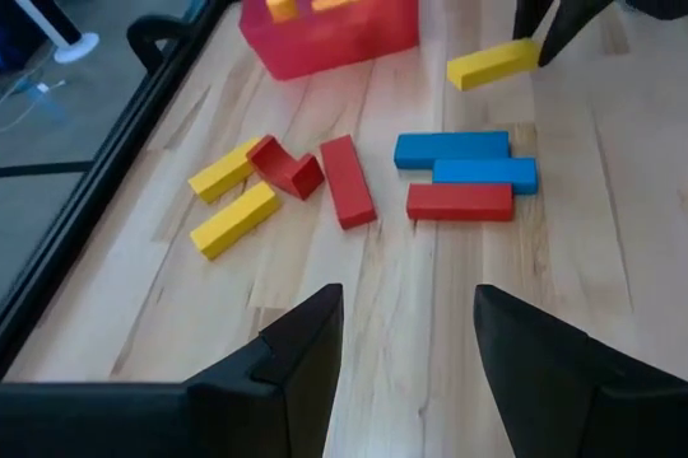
If the red block @ (340, 160) slid steadily rightward across the picture while the yellow block @ (233, 222) stayed put, would their side-to-side gap shrink at first?
A) no B) yes
A
Suppose the image is mirrored across its horizontal midline. Is the yellow block @ (233, 222) then right or left of centre?
A) right B) left
B
In top-left-origin pixel coordinates, would checking whether the y of the blue block @ (423, 148) exceeds the y of the yellow block @ (233, 222) return true?
A) no B) yes
A
